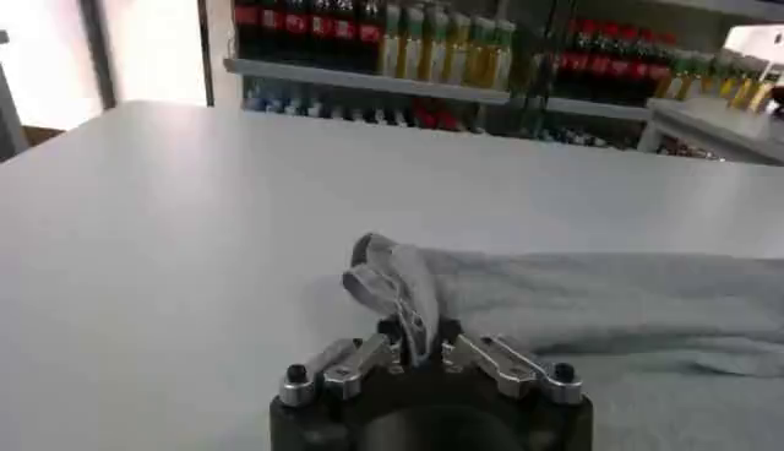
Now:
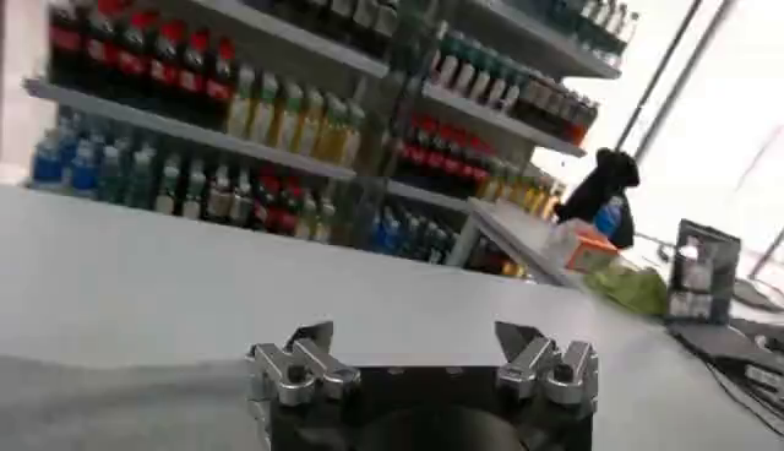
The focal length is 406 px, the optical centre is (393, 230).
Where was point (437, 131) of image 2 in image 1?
[600, 32]
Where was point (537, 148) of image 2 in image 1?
[734, 29]
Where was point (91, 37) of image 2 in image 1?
[263, 8]
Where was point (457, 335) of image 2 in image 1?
[690, 208]
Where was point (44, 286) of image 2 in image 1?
[306, 169]
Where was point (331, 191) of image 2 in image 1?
[483, 120]
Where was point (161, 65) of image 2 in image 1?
[319, 19]
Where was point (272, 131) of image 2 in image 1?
[423, 65]
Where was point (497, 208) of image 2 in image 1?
[688, 105]
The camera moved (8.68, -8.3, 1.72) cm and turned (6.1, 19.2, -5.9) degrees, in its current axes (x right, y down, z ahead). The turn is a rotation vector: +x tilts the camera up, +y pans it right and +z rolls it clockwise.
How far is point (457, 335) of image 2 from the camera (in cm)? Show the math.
Same point in image 1: (690, 208)
Lens distortion: small
With the camera's turn undone = (690, 208) rotated by (-6.1, -19.2, 5.9) degrees = (516, 271)
Shift in y = 271 - 335 = -64 px
Pixels from centre = 271 - 230 = 41 px
Depth = (focal length × move down - pixels from centre × move ahead) / shift = (406 × (-8.3) - 41 × 1.72) / (-64) = (-3369.8 - 70.52) / (-64) = -3440.32 / (-64) = 53.8 cm
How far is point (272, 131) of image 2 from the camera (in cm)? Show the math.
Same point in image 1: (423, 65)
Lens distortion: small
With the camera's turn undone = (423, 65) rotated by (-6.1, -19.2, 5.9) degrees = (301, 107)
Shift in x = 301 - 272 = 29 px
Pixels from centre = 301 - 393 = -92 px
Depth = (focal length × move right - pixels from centre × move ahead) / shift = (406 × 8.68 - (-92) × 1.72) / 29 = (3524.08 - (-158.24)) / 29 = 3682.32 / 29 = 127.0 cm
